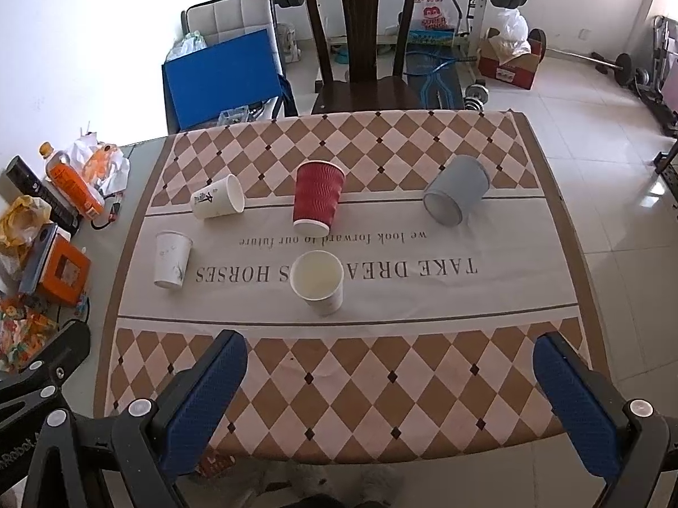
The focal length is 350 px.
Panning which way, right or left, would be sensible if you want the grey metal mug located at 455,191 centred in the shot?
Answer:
right
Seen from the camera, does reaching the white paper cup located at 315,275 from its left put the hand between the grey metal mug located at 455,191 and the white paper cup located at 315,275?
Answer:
no
